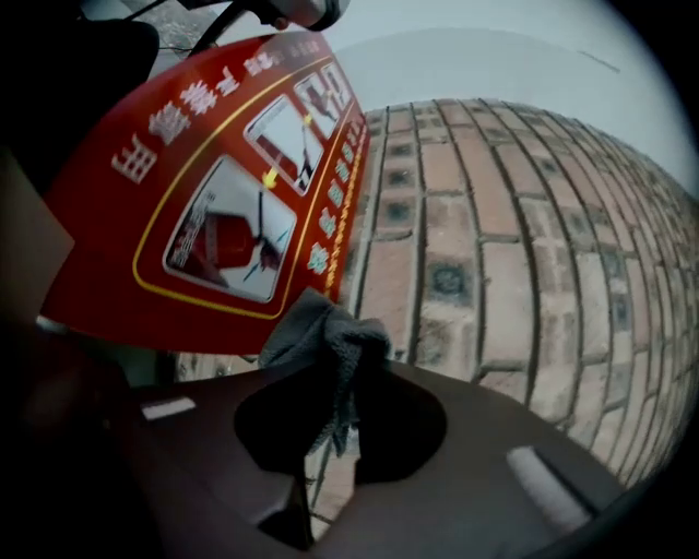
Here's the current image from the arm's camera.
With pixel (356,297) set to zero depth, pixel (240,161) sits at -4.1 in.
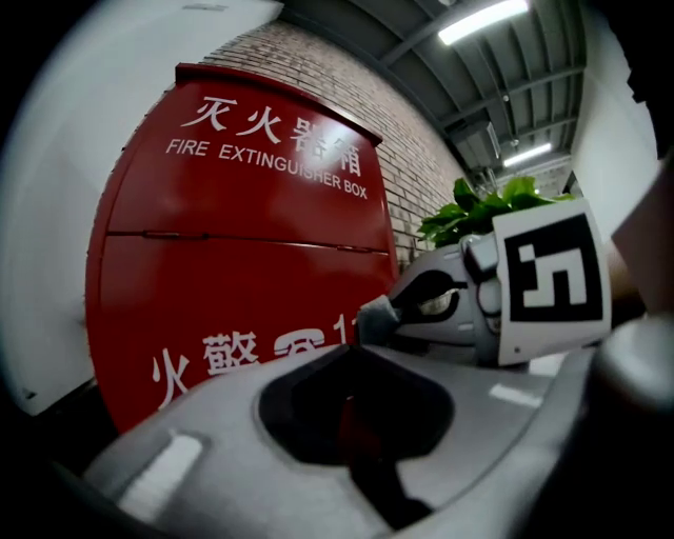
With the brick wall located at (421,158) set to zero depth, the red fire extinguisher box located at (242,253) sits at -34.5 in.
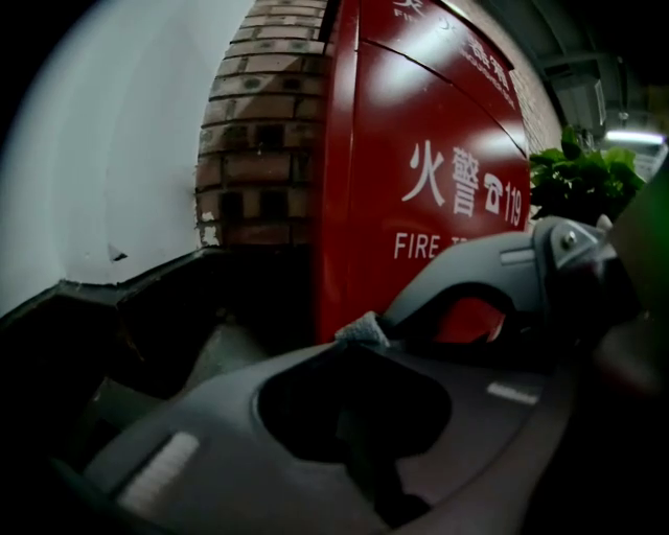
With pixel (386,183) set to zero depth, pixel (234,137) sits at 4.2 in.
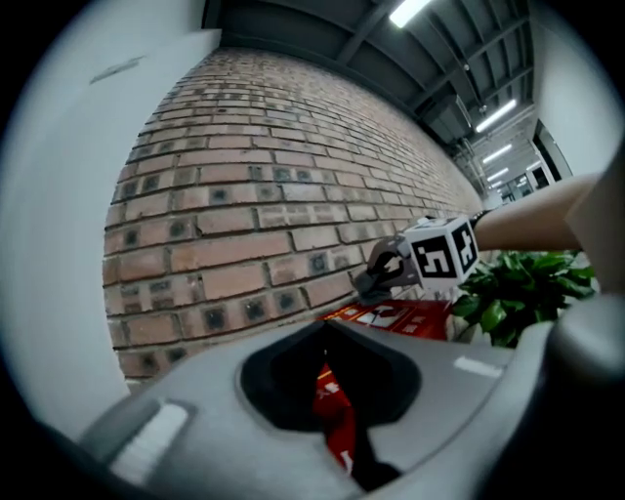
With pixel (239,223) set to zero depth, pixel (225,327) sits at -2.4 in.
